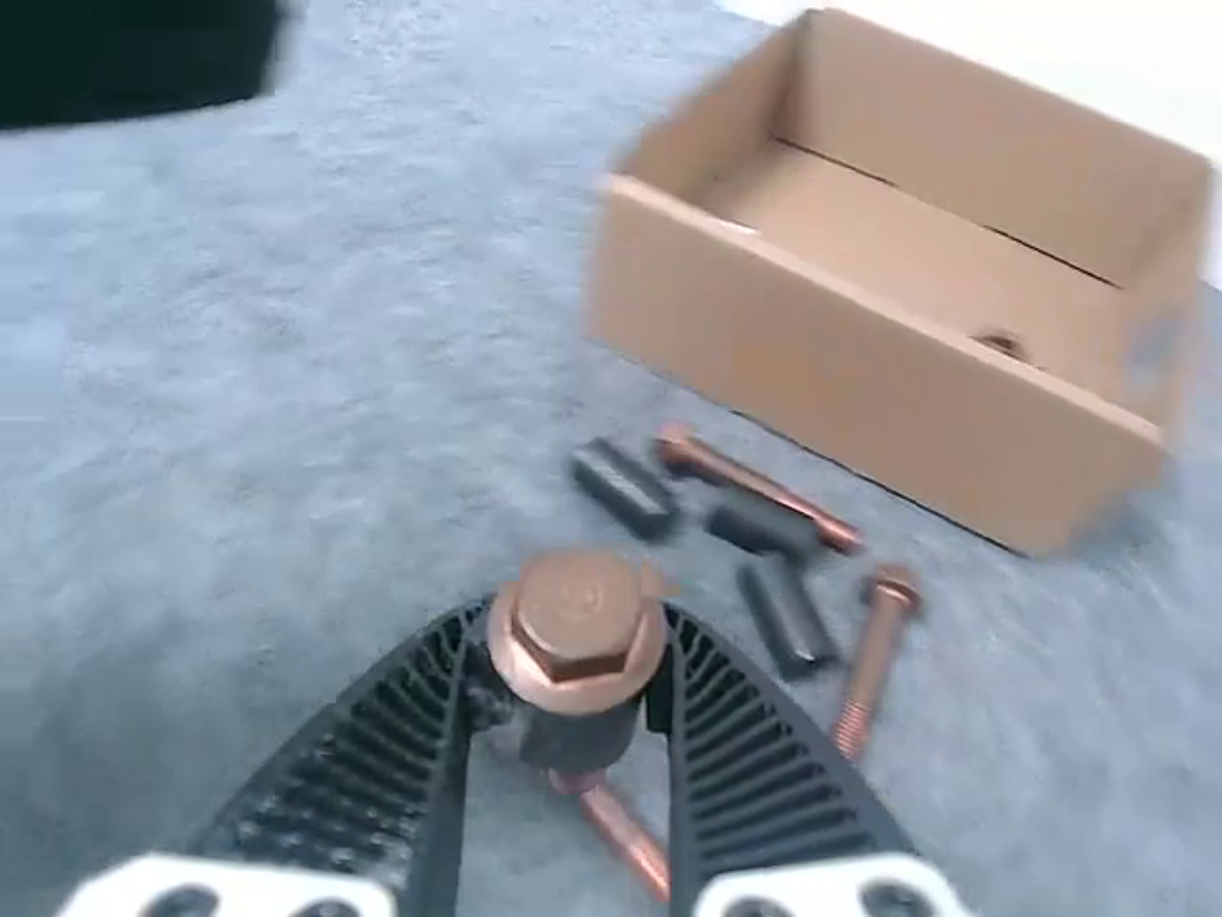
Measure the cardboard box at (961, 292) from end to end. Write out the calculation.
Physical size ≈ 19.6 cm
Edges: (624, 156), (1184, 382)
Size in the image = √((1184 − 624)² + (382 − 156)²) = 604 px
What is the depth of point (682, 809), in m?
0.089
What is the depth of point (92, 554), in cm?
24.3
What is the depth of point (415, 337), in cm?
31.4
